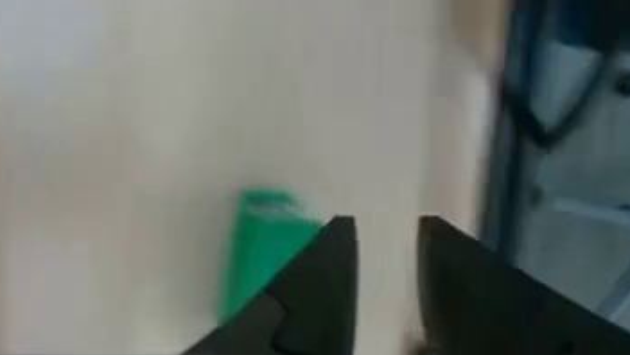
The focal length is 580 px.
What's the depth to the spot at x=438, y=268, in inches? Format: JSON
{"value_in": 3.5}
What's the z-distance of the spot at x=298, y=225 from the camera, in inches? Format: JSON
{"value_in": 5.7}
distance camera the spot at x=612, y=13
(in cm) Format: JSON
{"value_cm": 14.7}
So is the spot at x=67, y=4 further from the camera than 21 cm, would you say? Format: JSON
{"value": false}
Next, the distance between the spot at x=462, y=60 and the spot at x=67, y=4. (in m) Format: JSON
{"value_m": 0.103}
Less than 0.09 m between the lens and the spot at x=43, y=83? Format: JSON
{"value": false}
